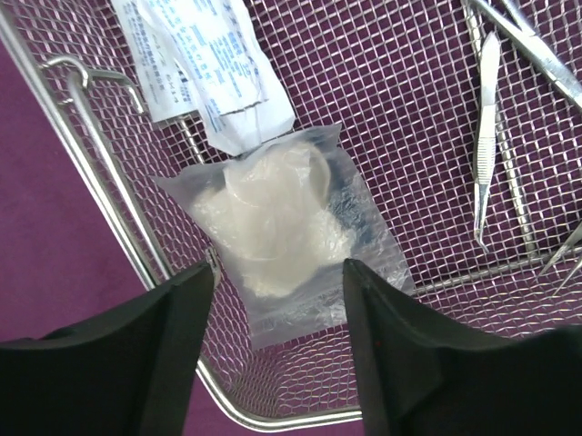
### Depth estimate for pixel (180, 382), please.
Roughly 107 mm from the viewpoint.

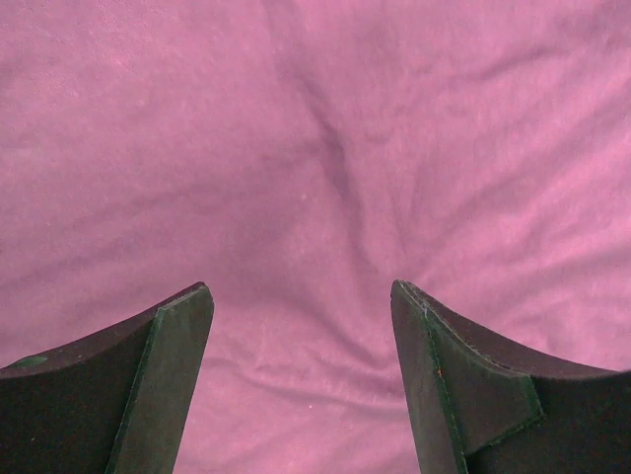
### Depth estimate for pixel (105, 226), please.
Roughly 210 mm from the viewpoint.

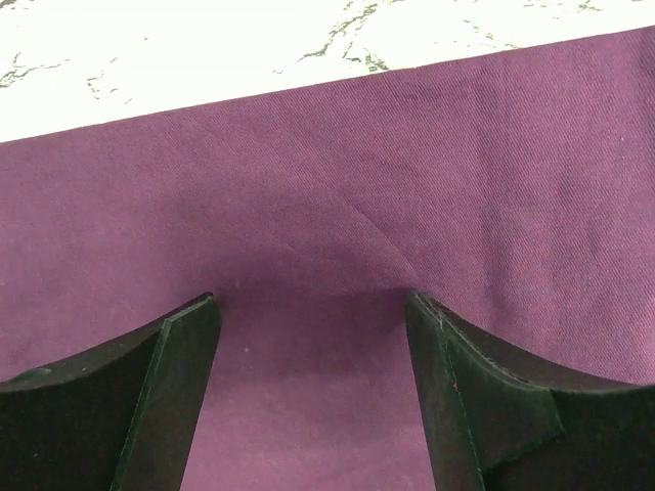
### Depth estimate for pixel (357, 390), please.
Roughly 160 mm from the viewpoint.

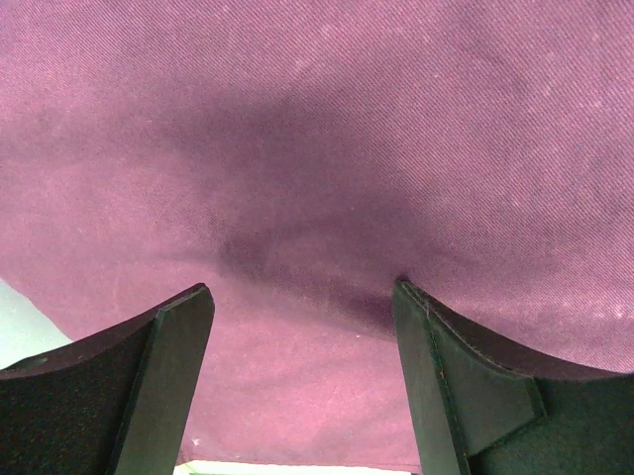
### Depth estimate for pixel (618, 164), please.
Roughly 101 mm from the viewpoint.

